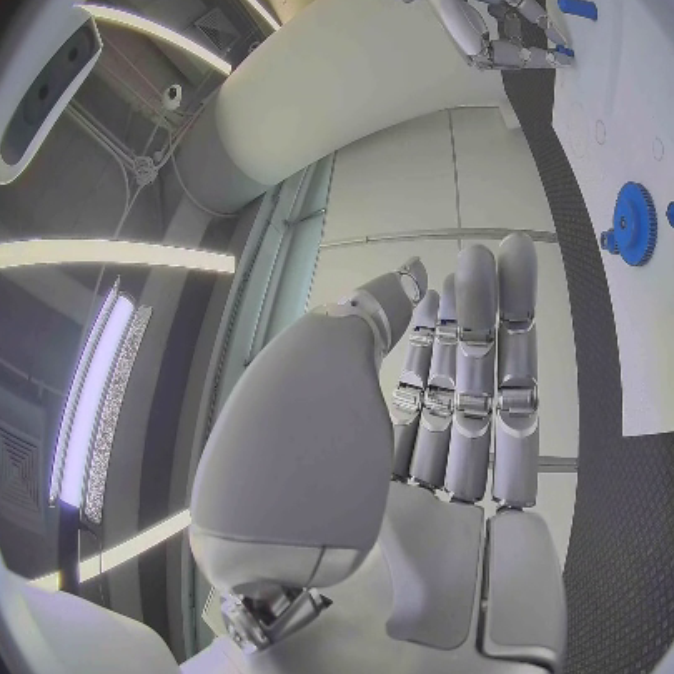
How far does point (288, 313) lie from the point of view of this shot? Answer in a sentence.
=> The image puts point (288, 313) at a depth of 1726 millimeters.
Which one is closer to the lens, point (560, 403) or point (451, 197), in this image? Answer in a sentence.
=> Point (560, 403) and point (451, 197) differ in depth, and the closer of them is point (560, 403).
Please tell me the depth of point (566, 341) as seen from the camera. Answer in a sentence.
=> The camera is separated from point (566, 341) by 638 millimeters.
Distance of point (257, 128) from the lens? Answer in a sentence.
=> Point (257, 128) appears at a camera distance of 1239 millimeters.
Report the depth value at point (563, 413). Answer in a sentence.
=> Point (563, 413) sits 587 millimeters from the camera.
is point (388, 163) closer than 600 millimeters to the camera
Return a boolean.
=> false
